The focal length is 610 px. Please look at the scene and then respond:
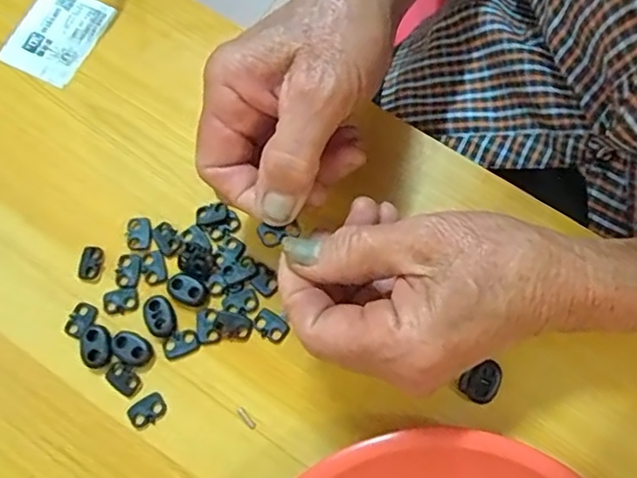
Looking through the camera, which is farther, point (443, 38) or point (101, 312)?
point (443, 38)

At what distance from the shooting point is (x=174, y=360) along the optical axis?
0.319 meters

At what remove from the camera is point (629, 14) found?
10.41 inches

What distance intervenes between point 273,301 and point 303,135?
0.102m

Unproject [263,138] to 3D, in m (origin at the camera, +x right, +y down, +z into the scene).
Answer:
(-0.024, -0.045, 0.279)

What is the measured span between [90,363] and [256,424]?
91 millimetres

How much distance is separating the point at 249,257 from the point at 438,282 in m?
0.129

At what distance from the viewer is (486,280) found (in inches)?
8.90

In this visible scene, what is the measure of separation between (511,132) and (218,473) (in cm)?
24.9

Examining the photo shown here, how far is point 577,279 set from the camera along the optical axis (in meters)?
0.232

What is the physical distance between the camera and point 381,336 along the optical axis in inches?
8.95

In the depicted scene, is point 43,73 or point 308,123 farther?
point 43,73

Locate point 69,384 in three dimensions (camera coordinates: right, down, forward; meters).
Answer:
(-0.127, 0.075, 0.327)

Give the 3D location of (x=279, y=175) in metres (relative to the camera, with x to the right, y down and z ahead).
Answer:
(-0.016, -0.026, 0.256)

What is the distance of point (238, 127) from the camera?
26.8cm

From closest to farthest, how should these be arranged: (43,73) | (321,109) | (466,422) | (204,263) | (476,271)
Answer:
(476,271)
(321,109)
(466,422)
(204,263)
(43,73)

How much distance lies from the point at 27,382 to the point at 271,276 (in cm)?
14.0

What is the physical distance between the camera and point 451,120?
373mm

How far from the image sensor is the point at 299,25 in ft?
0.848

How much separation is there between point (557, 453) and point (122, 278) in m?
0.238

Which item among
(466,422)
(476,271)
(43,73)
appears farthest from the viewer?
(43,73)

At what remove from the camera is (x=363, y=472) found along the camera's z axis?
0.272 metres

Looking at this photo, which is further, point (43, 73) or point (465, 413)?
point (43, 73)
